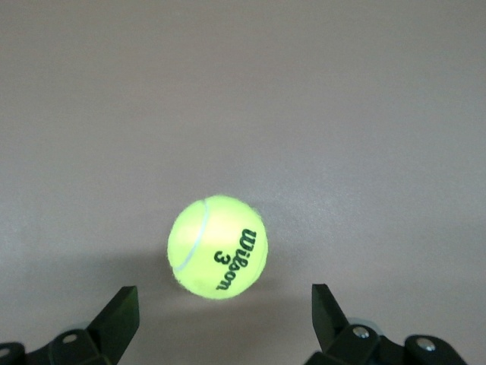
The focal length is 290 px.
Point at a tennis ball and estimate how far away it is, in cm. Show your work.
Pixel: (216, 245)
Edge pixels: (202, 200), (234, 296)
Apparent span = sqrt((234 - 202)^2 + (296 - 200)^2) = 101 px
Physical span: about 6.4 cm
Distance = focal length * physical span / apparent span = 290 * 6.4 / 101 = 18.4 cm
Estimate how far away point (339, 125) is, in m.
0.251
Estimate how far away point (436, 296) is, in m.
0.227
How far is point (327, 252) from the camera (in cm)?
23.2
